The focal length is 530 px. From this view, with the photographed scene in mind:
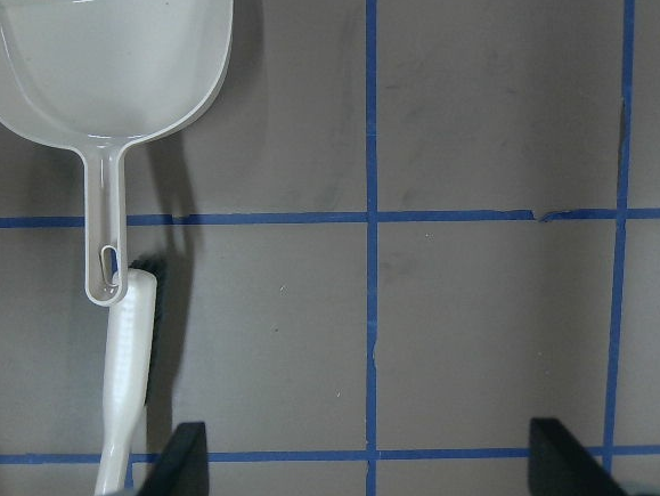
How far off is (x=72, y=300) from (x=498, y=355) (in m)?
0.414

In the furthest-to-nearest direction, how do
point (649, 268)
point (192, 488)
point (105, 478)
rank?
point (649, 268), point (105, 478), point (192, 488)

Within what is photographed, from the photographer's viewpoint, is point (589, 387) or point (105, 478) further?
point (589, 387)

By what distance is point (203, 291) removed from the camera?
506 mm

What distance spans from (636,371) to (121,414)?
48.5 cm

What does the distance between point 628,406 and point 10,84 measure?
0.656m

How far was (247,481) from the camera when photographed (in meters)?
0.527

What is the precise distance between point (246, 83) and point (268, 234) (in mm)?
140

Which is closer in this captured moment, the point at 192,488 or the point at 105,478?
the point at 192,488

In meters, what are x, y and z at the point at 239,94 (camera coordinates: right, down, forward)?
(-0.083, -0.142, 0.486)

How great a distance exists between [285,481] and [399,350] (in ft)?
0.571

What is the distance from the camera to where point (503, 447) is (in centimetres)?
52.6

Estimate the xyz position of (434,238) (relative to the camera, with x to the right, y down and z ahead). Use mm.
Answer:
(99, -9, 502)

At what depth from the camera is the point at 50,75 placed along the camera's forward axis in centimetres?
47.6

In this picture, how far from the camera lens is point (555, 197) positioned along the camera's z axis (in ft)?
1.636

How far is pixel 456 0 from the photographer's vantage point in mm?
476

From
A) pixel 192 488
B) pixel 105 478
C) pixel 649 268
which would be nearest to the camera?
pixel 192 488

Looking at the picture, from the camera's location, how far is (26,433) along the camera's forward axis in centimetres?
51.8

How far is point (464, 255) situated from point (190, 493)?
0.412m

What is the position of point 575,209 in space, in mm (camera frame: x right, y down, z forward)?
(231, -37, 500)

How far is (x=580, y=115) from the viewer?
0.490m

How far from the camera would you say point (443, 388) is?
51.9cm

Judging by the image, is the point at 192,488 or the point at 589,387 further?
the point at 589,387
